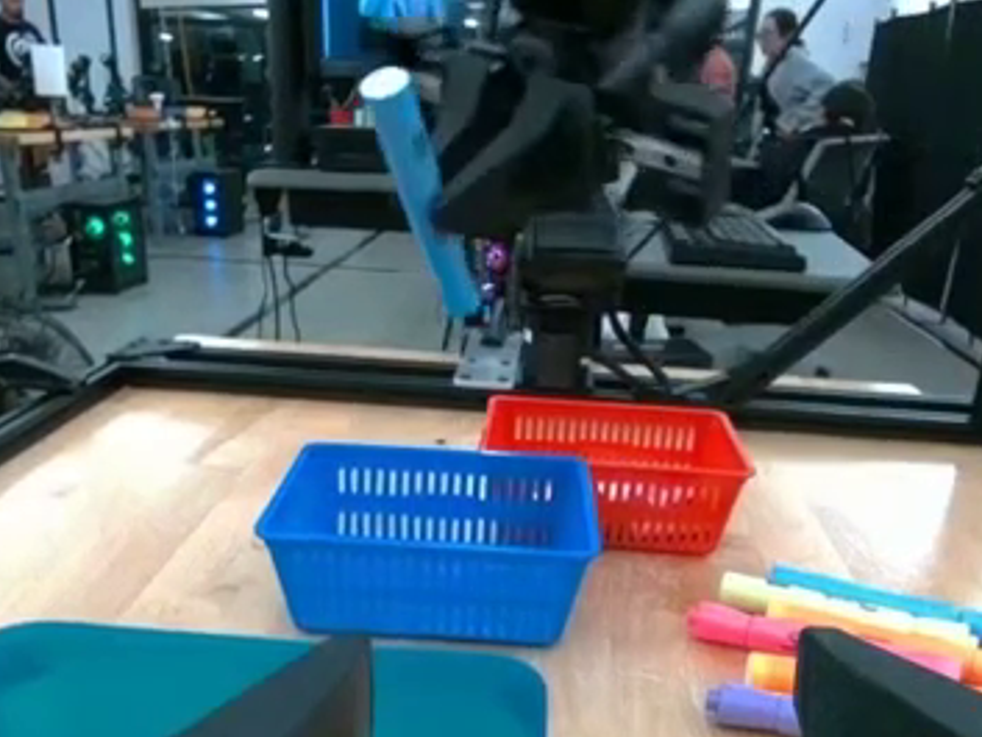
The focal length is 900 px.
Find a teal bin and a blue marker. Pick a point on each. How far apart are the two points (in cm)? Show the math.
Teal bin: at (62, 699), depth ≈ 31.4 cm
Blue marker: at (390, 95), depth ≈ 33.4 cm
Offset across the image ≈ 24.8 cm
Depth offset = 33.4 - 31.4 = 2.0 cm
Straight-line distance = √(offset across the image² + depth offset²) = √(24.8² + 2.0²) = 24.9 cm
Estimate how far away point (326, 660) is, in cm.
9.6
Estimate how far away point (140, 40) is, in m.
4.003
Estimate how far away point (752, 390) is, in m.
0.767
